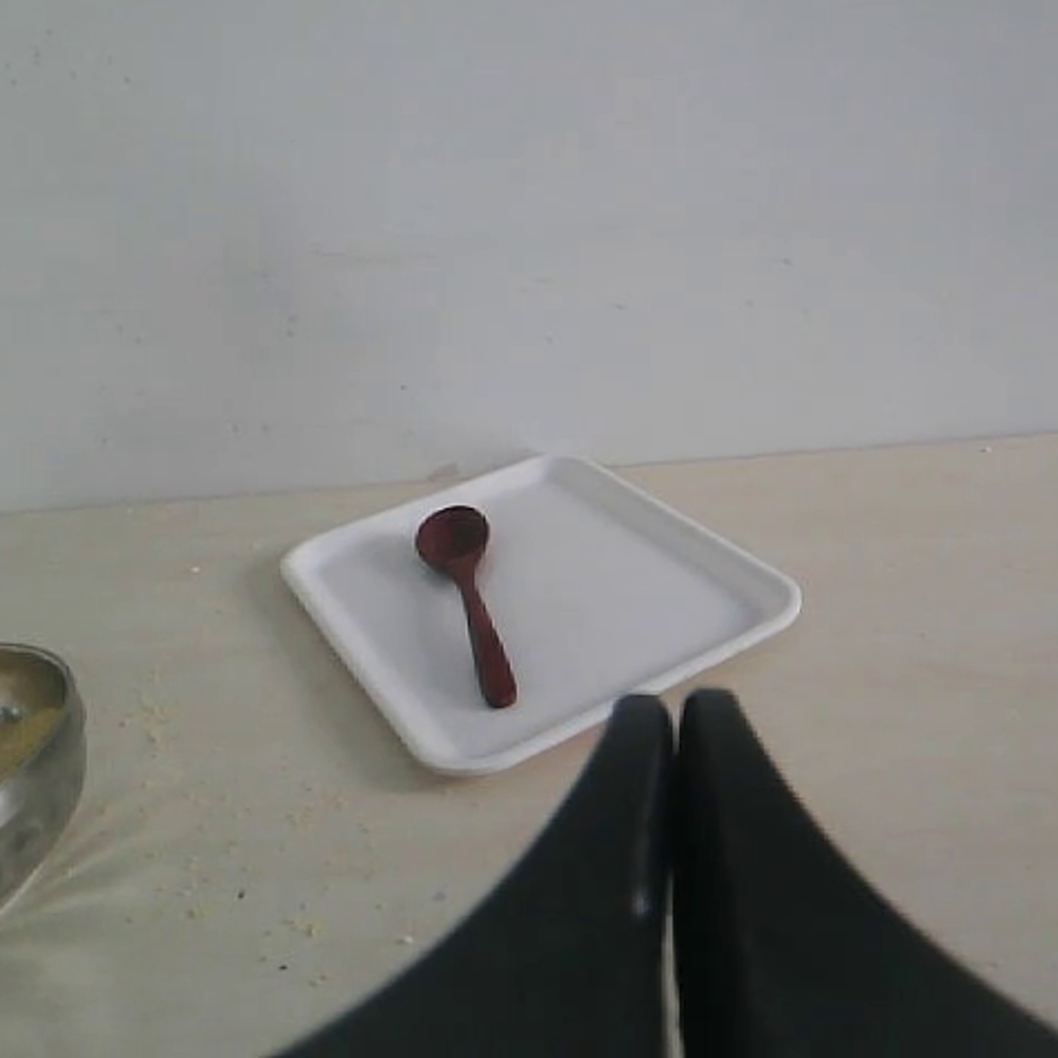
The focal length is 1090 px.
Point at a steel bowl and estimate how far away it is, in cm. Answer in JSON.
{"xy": [30, 818], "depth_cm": 38.8}
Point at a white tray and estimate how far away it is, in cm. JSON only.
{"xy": [613, 595], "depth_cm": 55.8}
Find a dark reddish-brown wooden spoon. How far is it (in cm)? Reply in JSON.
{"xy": [451, 540], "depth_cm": 60.6}
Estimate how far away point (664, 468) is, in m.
0.69
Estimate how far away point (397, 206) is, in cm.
63.3
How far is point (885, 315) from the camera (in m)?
0.65
